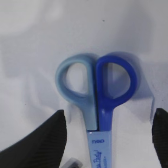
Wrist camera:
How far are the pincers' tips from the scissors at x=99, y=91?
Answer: About 21 mm straight-line.
